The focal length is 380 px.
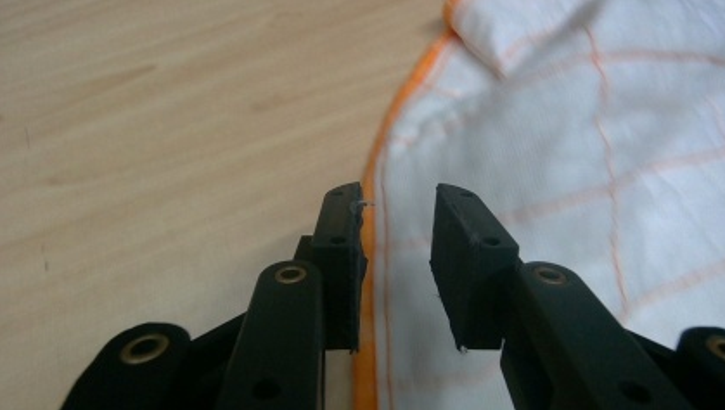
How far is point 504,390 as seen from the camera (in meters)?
0.117

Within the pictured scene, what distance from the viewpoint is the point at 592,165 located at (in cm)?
15.8

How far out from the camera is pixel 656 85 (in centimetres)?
18.1

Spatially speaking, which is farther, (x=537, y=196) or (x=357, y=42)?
(x=357, y=42)

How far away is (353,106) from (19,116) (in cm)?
15.8

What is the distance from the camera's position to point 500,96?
178mm

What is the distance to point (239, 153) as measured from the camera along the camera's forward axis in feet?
0.536

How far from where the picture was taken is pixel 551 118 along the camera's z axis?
0.171 metres

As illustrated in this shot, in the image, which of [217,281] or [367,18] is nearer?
[217,281]

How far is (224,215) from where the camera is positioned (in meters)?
0.149

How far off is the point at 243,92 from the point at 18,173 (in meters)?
0.101

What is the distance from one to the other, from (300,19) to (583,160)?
0.162 metres

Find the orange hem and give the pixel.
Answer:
(371, 249)

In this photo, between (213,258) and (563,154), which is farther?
(563,154)

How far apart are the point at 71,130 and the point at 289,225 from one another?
116 millimetres

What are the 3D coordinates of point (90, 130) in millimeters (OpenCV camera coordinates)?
(-125, -34, 170)

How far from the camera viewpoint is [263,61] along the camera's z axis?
0.629 feet

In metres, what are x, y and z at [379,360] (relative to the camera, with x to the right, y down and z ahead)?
(0.006, 0.051, 0.122)
